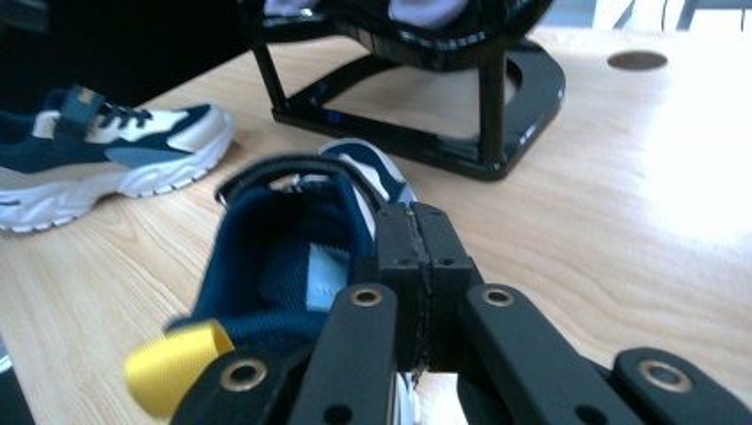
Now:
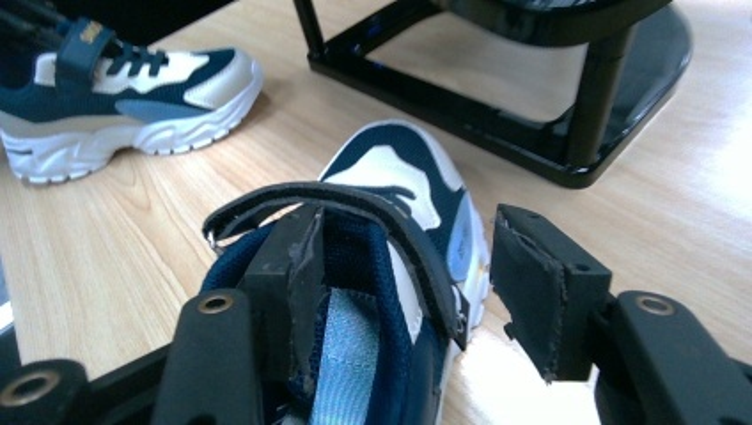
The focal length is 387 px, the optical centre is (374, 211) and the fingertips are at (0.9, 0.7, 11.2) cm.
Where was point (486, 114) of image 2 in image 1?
[421, 137]
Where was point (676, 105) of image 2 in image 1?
[561, 121]
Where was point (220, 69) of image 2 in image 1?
[199, 119]
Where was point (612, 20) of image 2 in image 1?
[491, 48]
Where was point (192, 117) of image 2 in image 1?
[174, 160]
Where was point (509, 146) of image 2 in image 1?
[440, 156]
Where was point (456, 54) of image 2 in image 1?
[395, 100]
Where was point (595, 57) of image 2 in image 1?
[485, 81]
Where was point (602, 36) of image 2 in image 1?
[486, 61]
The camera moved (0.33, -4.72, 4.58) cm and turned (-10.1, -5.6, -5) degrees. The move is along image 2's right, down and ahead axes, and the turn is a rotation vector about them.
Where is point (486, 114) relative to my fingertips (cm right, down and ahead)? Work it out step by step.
In image 1: (421, 137)
Lens distortion: small
With the camera's turn undone = (421, 137) rotated by (10.1, 5.6, 5) degrees = (473, 67)
Parallax in y = 67 - 114 = -47 px
Pixels from centre = 67 - 211 = -144 px
Depth = (focal length * move down - pixels from centre * move ahead) / parallax = (387 * (-4.72) - (-144) * 4.58) / (-47) = (-1826.64 - (-659.52)) / (-47) = -1167.12 / (-47) = 24.8 cm
Right of the camera = (x - centre x) * depth / focal length = (486 - 374) * 24.8 / 387 = 7.2 cm
Down from the camera = (y - centre y) * depth / focal length = (114 - 211) * 24.8 / 387 = -6.2 cm
From the fingertips = (right, down, depth) - fingertips = (7.2, -6.2, 24.8) - (0.9, 0.7, 11.2) = (6.3, -6.9, 13.6) cm
Between the fingers? no
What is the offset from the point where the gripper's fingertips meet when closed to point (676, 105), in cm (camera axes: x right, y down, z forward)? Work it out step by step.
In image 1: (561, 121)
Lens distortion: small
With the camera's turn undone = (561, 121) rotated by (10.1, 5.6, 5) degrees = (634, 58)
Parallax in y = 58 - 105 = -47 px
Pixels from centre = 58 - 211 = -153 px
Depth = (focal length * move down - pixels from centre * move ahead) / parallax = (387 * (-4.72) - (-153) * 4.58) / (-47) = (-1826.64 - (-700.74)) / (-47) = -1125.9 / (-47) = 24.0 cm
Right of the camera ≈ 18.9 cm
Down from the camera ≈ -6.7 cm
From the fingertips = (right, down, depth) - fingertips = (18.9, -6.7, 24.0) - (0.9, 0.7, 11.2) = (18.0, -7.4, 12.8) cm
Between the fingers? no
